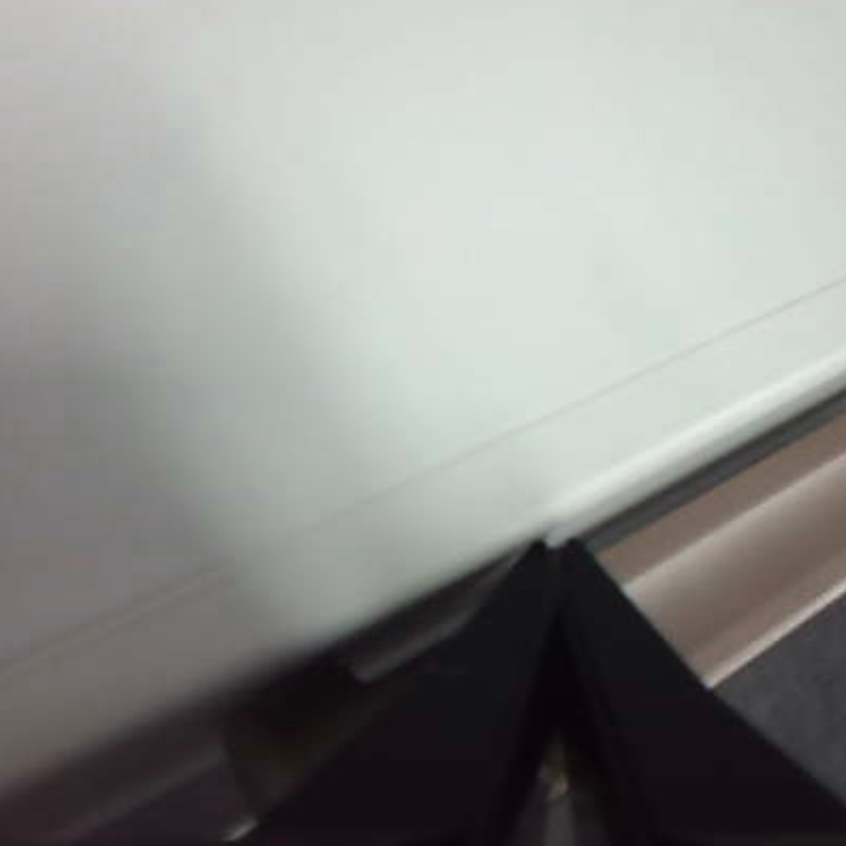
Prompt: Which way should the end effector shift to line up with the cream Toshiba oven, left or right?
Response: Measured against the claw, the cream Toshiba oven lies left.

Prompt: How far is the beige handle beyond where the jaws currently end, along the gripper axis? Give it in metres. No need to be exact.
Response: Only counting the approach direction, the beige handle is forward of the fingertip plane by 0.02 m.

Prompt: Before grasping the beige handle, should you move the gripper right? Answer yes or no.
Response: yes

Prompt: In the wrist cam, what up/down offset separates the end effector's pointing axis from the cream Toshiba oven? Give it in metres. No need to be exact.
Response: According to the wrist camera, the cream Toshiba oven sits relative to the claw's center line at 0.05 m up.

